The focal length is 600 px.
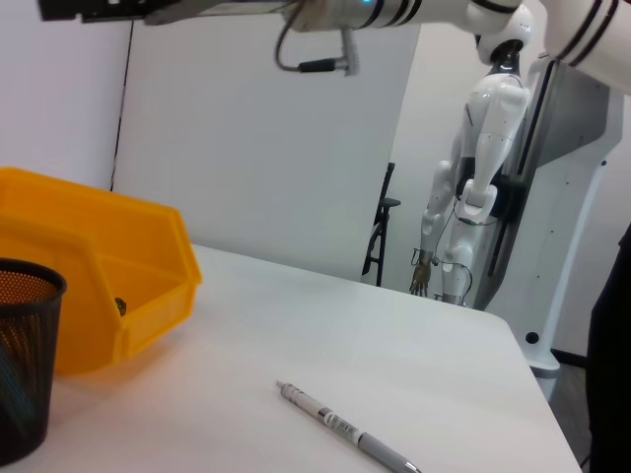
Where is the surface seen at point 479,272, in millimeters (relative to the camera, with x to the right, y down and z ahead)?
(600, 118, 2120)

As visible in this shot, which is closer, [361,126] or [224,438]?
[224,438]

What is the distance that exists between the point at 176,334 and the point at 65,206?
6.36 inches

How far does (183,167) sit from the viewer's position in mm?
915

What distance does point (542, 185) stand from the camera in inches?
77.88

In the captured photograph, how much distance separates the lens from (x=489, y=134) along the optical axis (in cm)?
186.6

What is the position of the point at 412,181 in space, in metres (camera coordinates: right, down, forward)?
(0.473, -0.262, 2.745)

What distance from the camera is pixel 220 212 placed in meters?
0.918

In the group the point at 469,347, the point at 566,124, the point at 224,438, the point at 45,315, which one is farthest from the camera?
the point at 566,124

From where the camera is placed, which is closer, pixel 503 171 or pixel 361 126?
pixel 361 126

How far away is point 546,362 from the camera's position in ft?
6.976

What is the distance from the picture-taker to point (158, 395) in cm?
47.0

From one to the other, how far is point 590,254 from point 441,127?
90.3cm

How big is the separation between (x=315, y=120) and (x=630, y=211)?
2324 mm

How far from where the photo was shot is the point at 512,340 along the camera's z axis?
75.7 cm

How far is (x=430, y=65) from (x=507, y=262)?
3.381ft

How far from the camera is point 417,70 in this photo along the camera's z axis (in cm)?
265.1
